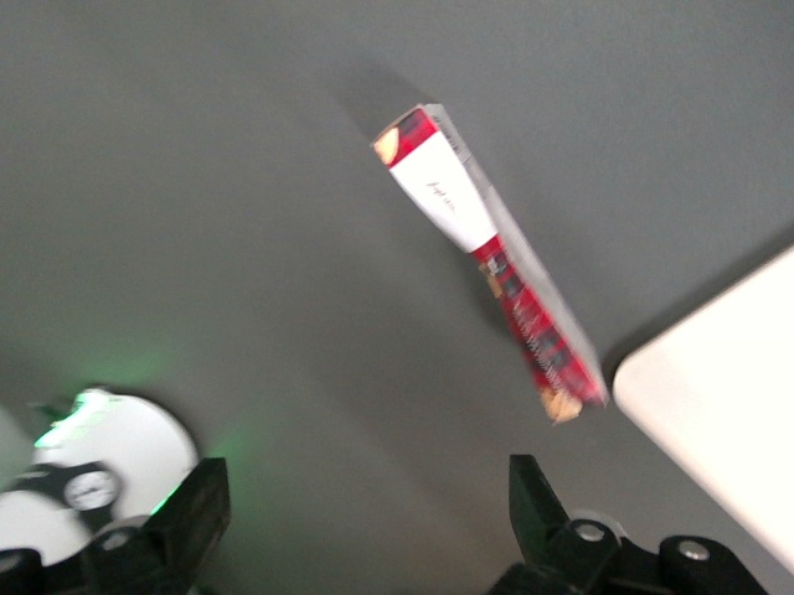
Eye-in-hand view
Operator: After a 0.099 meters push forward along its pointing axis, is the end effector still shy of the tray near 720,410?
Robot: yep
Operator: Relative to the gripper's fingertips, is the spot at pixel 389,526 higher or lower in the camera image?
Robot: lower
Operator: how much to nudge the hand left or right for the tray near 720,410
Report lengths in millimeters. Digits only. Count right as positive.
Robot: 281
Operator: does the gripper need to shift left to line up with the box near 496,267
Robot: nope
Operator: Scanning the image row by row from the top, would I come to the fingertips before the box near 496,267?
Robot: nope
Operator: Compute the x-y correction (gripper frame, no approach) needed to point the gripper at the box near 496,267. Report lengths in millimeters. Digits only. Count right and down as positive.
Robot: [77, -50]
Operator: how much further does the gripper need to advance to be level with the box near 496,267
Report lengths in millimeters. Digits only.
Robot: 167
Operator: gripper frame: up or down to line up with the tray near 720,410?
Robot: down
